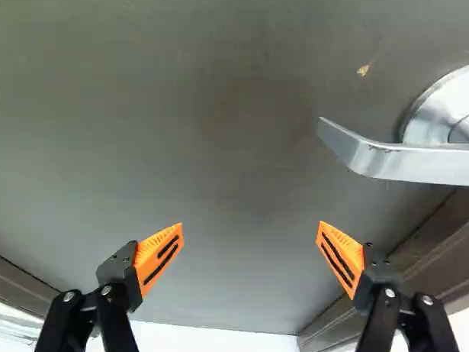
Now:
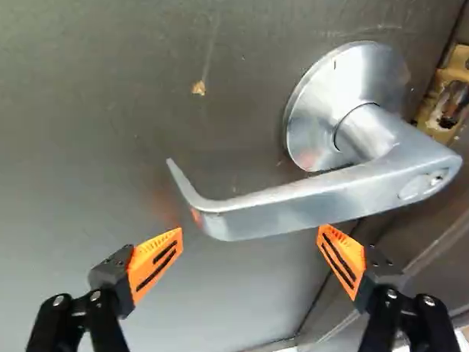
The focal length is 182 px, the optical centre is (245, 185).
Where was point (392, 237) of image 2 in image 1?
[442, 214]
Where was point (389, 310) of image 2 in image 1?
on the gripper
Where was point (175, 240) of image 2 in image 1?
moved
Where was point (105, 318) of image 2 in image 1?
on the gripper
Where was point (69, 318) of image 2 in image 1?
on the gripper
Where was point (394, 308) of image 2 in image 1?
on the gripper
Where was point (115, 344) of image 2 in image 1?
on the gripper
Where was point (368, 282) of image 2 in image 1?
on the gripper
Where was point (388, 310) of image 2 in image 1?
on the gripper
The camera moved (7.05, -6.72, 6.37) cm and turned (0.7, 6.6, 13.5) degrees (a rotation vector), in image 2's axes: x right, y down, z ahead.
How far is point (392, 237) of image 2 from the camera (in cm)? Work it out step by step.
Match in image 1: (442, 214)
Lens distortion: too large to triangulate
Depth ~ 17.9 cm
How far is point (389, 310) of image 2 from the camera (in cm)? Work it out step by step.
Match in image 1: it moves with the camera, so can't triangulate
Depth ~ 9.3 cm
